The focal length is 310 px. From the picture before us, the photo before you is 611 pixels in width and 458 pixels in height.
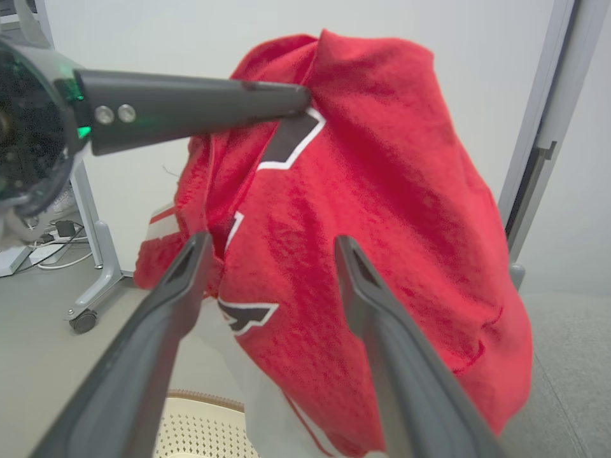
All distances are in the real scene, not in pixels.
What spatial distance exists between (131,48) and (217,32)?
0.639 ft

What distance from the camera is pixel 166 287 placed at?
0.256 feet

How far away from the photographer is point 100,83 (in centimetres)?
7.6

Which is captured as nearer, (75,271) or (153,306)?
(153,306)

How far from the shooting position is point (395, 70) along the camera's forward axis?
0.116 meters

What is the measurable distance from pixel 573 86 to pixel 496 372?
626 millimetres

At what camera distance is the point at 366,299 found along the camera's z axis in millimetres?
80

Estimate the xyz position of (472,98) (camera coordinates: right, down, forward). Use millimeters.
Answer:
(291, -229, 562)

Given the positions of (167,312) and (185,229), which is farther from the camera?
(185,229)

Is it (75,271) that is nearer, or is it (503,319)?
(503,319)

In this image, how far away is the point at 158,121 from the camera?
8.9 cm

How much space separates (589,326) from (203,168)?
47.1cm

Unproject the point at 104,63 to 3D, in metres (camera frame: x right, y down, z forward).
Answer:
(-0.431, -0.357, 0.615)

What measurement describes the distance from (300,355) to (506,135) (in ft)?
2.086

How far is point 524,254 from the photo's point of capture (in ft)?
2.247

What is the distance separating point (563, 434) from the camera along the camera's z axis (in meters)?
0.284

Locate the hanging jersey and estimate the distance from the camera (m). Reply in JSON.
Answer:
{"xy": [379, 191], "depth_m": 0.117}

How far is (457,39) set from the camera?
0.525 meters
